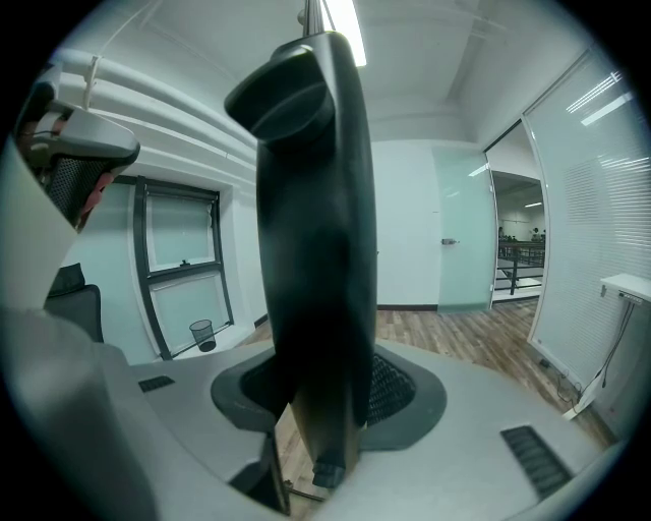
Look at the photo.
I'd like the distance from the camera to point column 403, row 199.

1.94m

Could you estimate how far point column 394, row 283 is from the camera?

2.15m

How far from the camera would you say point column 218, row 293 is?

1.74m

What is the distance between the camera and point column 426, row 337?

1.45m

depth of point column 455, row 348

1.16m

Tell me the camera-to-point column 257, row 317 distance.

1.99m

